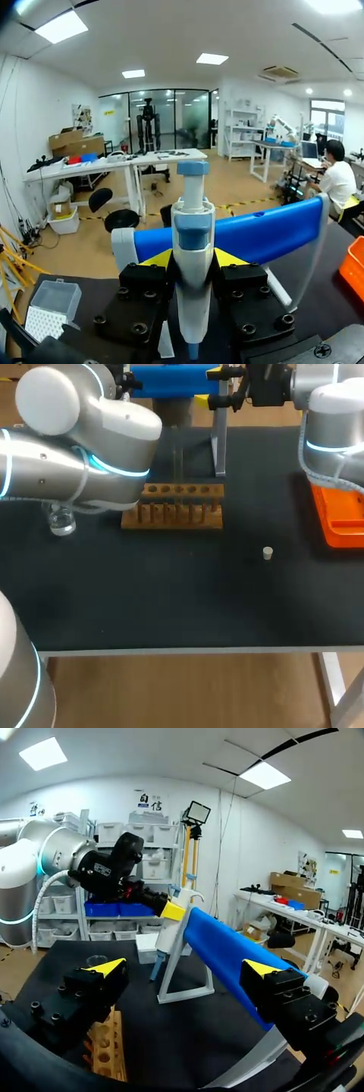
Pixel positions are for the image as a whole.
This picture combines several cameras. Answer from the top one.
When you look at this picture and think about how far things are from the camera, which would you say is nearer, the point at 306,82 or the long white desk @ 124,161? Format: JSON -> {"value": "long white desk @ 124,161"}
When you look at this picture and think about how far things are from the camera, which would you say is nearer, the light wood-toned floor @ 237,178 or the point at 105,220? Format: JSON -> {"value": "point at 105,220"}
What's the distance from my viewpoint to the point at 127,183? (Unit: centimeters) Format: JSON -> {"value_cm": 164.6}
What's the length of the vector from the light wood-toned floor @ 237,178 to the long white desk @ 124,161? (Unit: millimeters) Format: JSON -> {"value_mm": 2276}
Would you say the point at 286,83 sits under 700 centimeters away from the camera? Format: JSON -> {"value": true}
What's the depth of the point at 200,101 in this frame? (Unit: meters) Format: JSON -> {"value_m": 5.327}
